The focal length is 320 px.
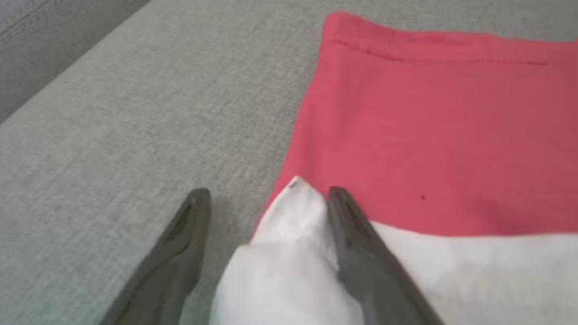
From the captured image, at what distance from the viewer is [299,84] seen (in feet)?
0.467

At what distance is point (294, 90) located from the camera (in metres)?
0.141

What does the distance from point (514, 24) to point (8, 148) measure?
0.248 meters

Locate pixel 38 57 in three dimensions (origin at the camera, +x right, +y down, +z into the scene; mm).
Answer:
(-209, -88, 255)

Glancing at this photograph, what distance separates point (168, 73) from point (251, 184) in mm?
69

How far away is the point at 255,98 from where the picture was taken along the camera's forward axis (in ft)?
0.449

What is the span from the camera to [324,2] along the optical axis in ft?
0.575

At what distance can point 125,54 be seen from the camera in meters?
0.155

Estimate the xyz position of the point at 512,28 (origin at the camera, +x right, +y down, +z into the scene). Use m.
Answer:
(0.115, -0.069, 0.171)

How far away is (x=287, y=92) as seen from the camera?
140 mm

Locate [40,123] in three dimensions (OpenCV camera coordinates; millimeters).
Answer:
(-107, -17, 131)

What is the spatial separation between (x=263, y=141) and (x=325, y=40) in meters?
0.063

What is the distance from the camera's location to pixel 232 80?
0.464 feet

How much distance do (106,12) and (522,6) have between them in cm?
32.0

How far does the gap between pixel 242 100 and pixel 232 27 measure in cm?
5.2

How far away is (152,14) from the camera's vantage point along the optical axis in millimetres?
176

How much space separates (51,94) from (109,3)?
0.648 feet

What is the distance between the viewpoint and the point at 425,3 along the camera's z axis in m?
0.178
